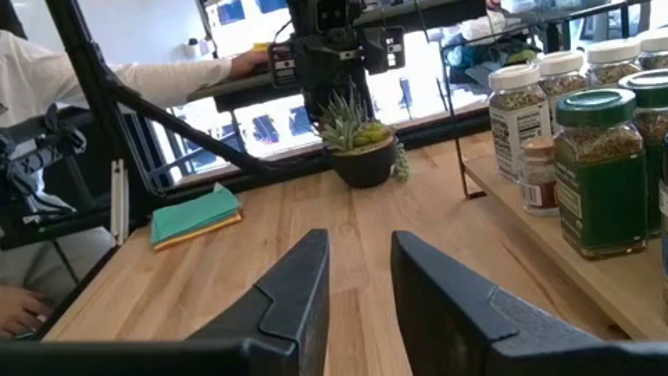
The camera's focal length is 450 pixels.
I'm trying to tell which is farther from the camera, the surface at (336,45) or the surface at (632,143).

surface at (336,45)

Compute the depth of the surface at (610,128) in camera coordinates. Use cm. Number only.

28.0

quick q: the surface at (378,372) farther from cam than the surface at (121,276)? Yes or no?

No

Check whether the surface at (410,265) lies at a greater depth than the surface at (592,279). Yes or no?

No

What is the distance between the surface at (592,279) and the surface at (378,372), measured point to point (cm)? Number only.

15.7

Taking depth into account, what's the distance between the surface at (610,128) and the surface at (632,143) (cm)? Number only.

1.8

